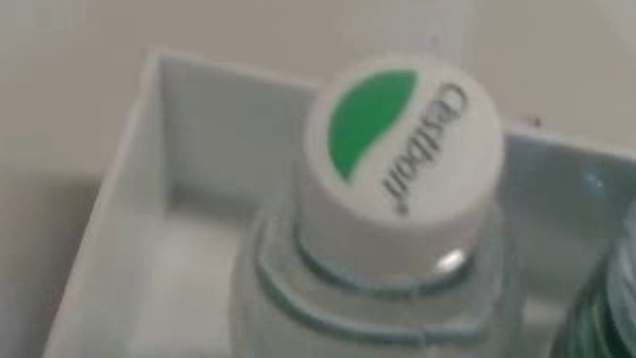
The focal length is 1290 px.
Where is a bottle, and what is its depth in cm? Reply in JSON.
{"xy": [375, 286], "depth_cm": 21.5}
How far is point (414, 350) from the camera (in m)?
0.23
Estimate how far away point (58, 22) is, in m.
0.44
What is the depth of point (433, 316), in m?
0.22
